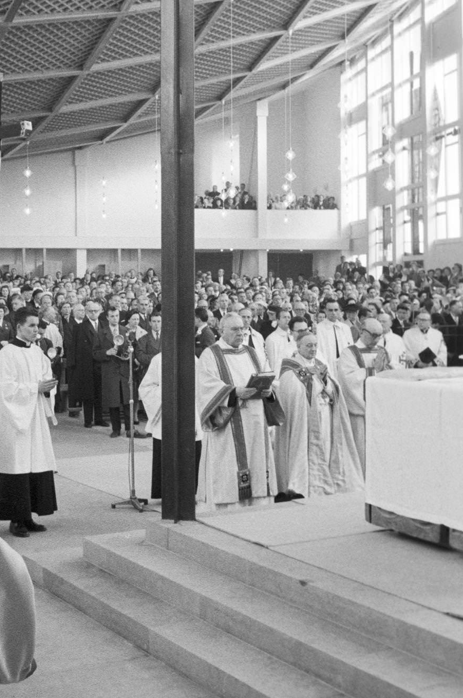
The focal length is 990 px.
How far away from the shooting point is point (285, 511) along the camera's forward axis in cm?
549

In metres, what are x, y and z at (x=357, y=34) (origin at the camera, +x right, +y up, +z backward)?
(2.42, 6.02, -18.78)

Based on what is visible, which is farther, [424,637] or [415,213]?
[415,213]

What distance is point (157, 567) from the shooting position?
4967 millimetres

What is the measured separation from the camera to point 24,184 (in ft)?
86.4

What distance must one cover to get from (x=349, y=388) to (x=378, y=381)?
2891mm

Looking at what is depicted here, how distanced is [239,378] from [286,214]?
11.4 ft

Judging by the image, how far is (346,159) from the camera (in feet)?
46.2

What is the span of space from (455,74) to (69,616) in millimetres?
3203

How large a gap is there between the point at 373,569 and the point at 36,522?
3337mm

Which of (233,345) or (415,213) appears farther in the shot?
(233,345)

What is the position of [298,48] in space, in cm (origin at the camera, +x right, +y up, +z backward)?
(136, 604, -1976)

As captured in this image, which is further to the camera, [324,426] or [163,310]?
[324,426]

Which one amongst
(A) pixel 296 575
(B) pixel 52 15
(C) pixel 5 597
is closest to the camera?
(C) pixel 5 597

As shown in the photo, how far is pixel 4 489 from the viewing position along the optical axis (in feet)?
22.3

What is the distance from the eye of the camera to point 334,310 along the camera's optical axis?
8.20m

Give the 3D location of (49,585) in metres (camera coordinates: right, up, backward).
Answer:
(-1.00, -1.29, -5.52)

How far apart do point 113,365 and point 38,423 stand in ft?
14.3

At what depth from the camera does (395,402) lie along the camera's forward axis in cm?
463

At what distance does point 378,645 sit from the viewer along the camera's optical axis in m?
3.72

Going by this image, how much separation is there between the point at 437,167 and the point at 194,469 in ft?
7.10

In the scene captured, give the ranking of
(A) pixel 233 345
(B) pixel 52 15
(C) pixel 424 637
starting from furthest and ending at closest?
(B) pixel 52 15 > (A) pixel 233 345 > (C) pixel 424 637

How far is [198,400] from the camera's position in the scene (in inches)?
270
